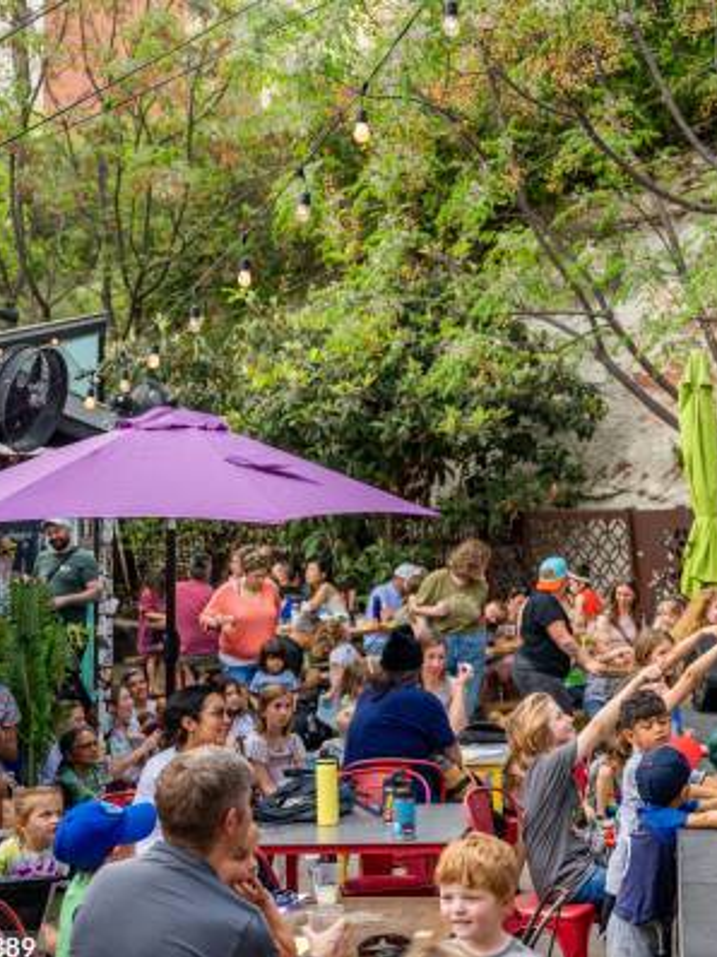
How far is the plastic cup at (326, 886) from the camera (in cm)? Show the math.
Edges: (326, 860), (326, 907)
True span ≈ 16.2 cm
Span in the image = 907 - 860 = 47 px
Focal length ≈ 1830 px
Depth = focal length × true span / span in the image = 1830 × 16.2 / 47 = 630.8 cm
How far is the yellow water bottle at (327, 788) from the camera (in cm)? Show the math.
Edges: (327, 757), (327, 827)
True span ≈ 26.8 cm
Span in the image = 827 - 757 = 70 px
Depth = focal length × true span / span in the image = 1830 × 26.8 / 70 = 700.6 cm
